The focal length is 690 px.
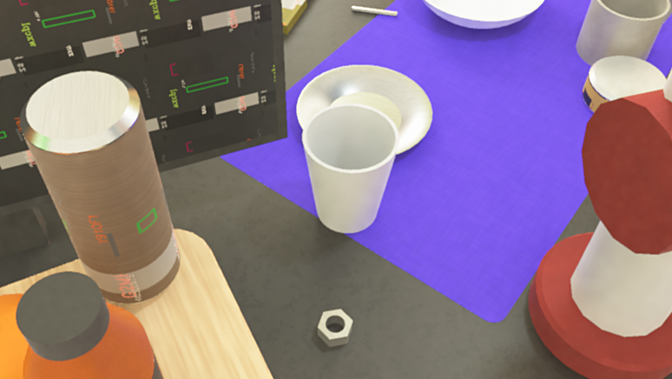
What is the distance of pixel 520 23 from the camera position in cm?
87.2

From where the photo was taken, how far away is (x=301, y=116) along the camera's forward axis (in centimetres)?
73.2

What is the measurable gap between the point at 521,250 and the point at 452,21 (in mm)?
320

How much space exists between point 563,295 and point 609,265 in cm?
7.1

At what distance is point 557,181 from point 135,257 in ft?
1.56

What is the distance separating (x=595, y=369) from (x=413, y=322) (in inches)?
5.83

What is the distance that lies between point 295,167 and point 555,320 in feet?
0.96

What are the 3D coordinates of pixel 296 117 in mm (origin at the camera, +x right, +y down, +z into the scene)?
(-43, -78, 754)

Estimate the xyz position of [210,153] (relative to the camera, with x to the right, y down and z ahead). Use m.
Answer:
(-0.111, -0.032, 0.610)

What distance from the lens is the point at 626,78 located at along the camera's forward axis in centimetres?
75.3

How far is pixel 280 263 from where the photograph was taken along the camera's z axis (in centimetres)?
63.2

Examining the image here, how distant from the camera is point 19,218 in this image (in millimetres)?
592

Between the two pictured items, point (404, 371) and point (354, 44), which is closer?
point (404, 371)

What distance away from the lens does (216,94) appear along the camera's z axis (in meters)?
0.56

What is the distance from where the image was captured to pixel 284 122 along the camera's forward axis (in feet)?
2.03

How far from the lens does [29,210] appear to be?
590 mm

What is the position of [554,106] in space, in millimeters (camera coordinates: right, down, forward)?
(244, -93, 774)

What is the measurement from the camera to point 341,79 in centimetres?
77.7

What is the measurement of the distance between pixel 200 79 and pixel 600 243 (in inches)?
13.01
